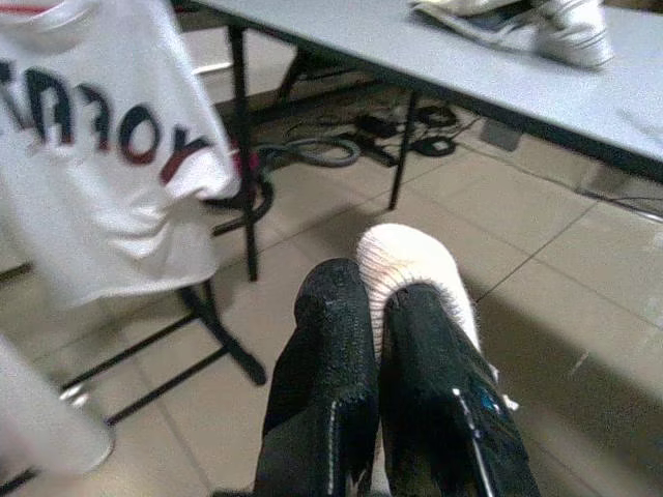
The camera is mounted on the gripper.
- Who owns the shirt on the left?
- I can't tell who owns the shirt from this photo.
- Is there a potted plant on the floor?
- No, there is no potted plant on the floor.
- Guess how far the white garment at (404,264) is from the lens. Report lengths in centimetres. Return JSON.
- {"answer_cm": 8.0}
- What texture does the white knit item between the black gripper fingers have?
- It has a ribbed knit texture.
